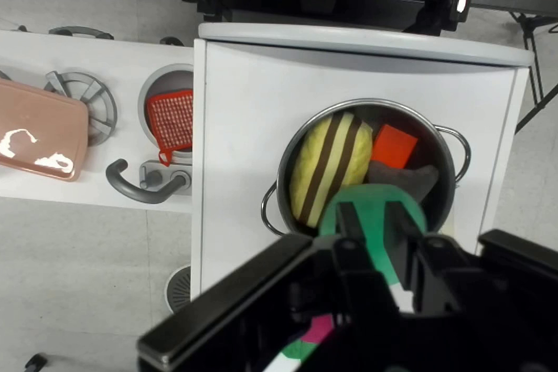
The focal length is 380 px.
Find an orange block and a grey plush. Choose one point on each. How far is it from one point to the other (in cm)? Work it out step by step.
Orange block: pixel (394, 147), depth ≈ 29.1 cm
Grey plush: pixel (404, 178), depth ≈ 27.0 cm
Gap in the image plane ≈ 2.4 cm
Depth gap = 29.1 - 27.0 = 2.1 cm
Total distance = sqrt(gap in the image plane^2 + depth gap^2) = sqrt(2.4^2 + 2.1^2) = 3.2 cm
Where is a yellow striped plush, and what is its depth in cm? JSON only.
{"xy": [333, 167], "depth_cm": 26.8}
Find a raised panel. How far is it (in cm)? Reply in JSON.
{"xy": [365, 44], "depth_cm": 24.4}
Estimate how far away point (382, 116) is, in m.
0.278
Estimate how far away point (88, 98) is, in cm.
66.3
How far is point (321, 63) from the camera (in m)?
0.296
